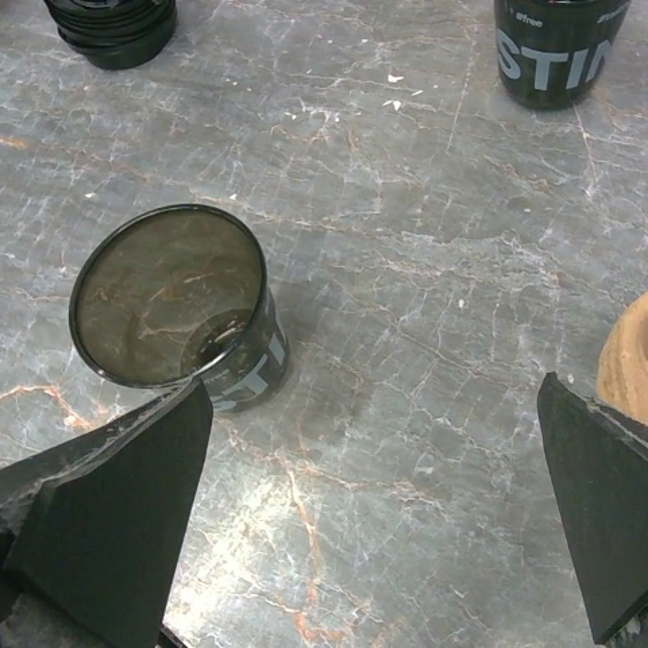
What distance along the pointing axis separates the jaws from the cup @ (555, 33)? Roughly is fine.
0.24 m
Sideways distance, fingertips to the cup @ (555, 33)? Roughly is fine.
right: 0.10 m
